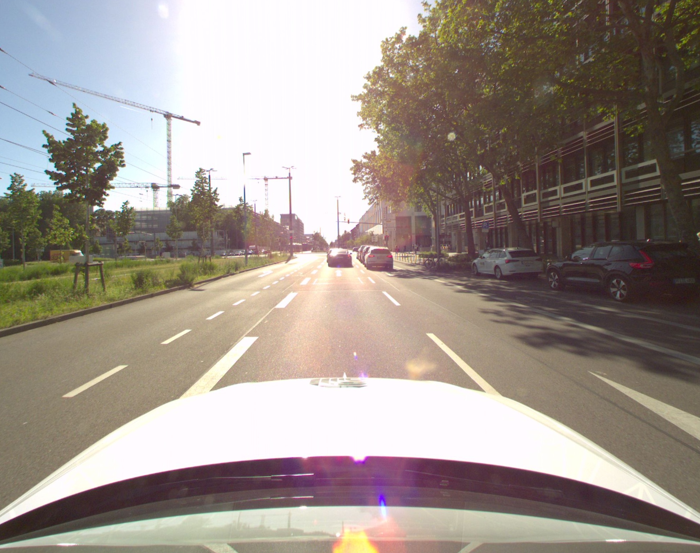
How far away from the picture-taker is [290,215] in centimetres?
5478

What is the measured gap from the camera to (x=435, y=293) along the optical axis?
11.4 meters

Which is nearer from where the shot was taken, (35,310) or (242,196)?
(35,310)

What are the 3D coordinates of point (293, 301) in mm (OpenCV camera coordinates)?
(-1695, 698, 10151)

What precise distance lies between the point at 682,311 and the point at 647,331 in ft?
8.77

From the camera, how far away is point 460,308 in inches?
342

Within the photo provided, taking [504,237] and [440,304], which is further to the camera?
[504,237]

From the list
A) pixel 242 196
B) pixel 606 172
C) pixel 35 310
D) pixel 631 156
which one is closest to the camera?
pixel 35 310

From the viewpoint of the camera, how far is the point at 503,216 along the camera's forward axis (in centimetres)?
3347

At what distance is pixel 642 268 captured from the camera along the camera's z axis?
29.7ft

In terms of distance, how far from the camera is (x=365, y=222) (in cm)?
5552

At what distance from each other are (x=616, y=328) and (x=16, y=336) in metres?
10.9

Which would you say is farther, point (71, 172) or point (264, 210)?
point (264, 210)

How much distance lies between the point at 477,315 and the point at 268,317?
4637 millimetres

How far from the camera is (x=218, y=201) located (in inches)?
772

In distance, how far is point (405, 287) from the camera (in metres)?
13.4

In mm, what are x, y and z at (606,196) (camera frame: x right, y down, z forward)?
(15208, -4768, 21101)

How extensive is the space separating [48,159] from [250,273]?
489 inches

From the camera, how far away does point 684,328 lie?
6643mm

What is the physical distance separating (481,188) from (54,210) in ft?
157

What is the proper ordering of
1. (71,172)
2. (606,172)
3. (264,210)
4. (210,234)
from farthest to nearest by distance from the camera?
(210,234), (264,210), (606,172), (71,172)

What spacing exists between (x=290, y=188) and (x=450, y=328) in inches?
2028

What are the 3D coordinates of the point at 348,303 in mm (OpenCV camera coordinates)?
(-85, 708, 9568)
